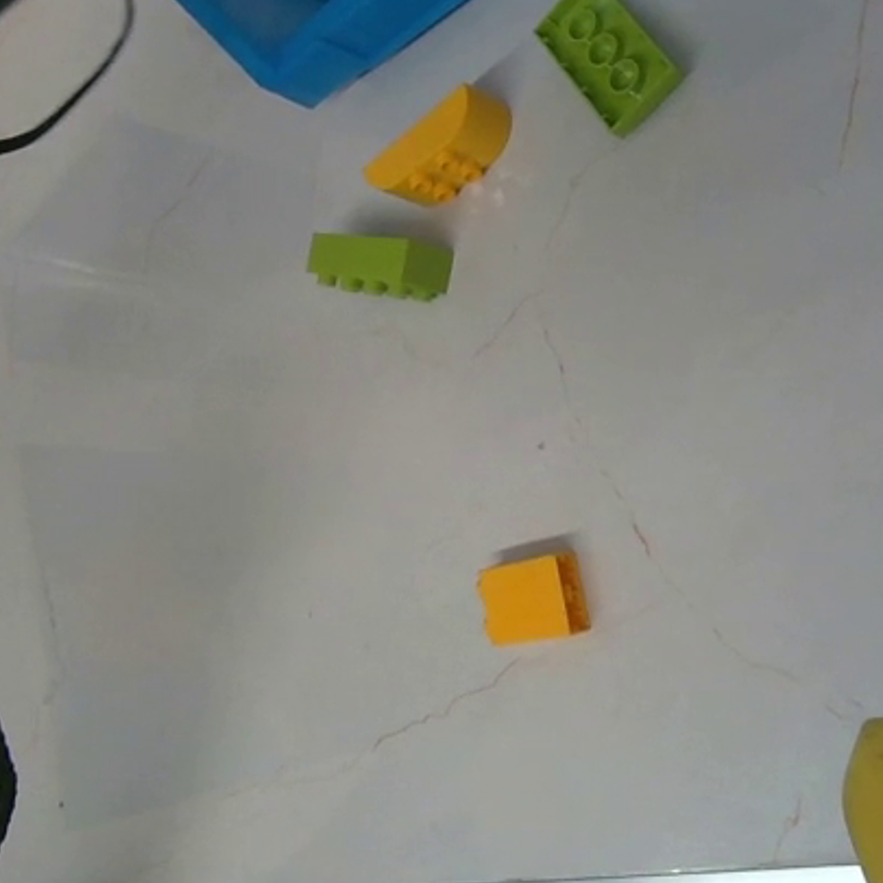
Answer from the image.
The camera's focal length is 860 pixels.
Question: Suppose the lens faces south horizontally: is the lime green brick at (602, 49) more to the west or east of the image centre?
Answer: west

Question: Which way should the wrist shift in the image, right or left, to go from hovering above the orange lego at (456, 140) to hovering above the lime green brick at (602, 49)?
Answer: right

